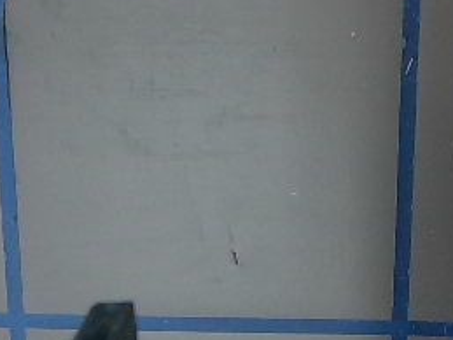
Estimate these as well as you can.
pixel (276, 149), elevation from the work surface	0 cm.
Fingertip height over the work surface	32 cm.
